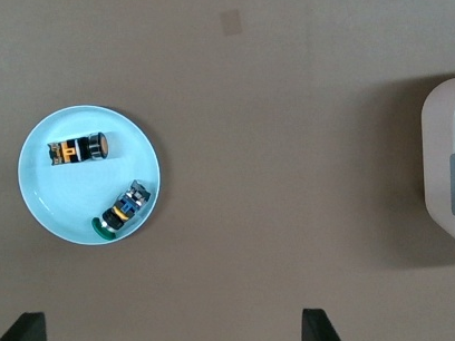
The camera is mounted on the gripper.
Query: Pulling the orange switch to centre it in the picture: is the leading edge its left or right side?
Result: right
Query: If detections are sorted by top-left-origin y in descending order, which comes first, the green cap at column 120, row 210 or the orange switch?
Result: the green cap
Query: With y measured downward from the top of the image, whose center has the lower y number, the orange switch or the green cap at column 120, row 210?
Result: the orange switch
Query: Which way, left or right, should you tell someone standing in front of the camera and facing it to turn so the green cap at column 120, row 210 is straight ahead?
Result: right
